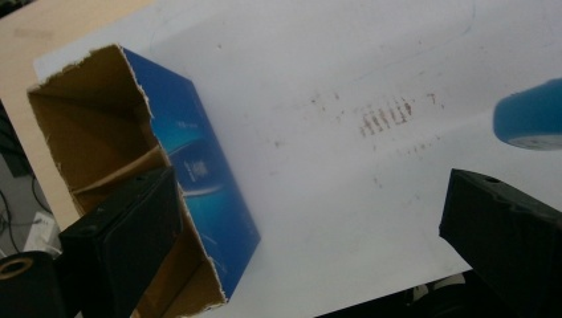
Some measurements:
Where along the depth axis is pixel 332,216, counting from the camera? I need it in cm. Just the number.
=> 40.4
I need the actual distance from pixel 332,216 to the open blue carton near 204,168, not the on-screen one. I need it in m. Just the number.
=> 0.190
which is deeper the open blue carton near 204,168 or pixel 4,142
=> pixel 4,142
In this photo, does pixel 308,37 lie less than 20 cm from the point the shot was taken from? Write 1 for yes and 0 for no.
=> 0
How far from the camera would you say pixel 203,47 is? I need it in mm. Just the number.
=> 397
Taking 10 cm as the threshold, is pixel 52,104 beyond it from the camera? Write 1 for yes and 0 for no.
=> 1
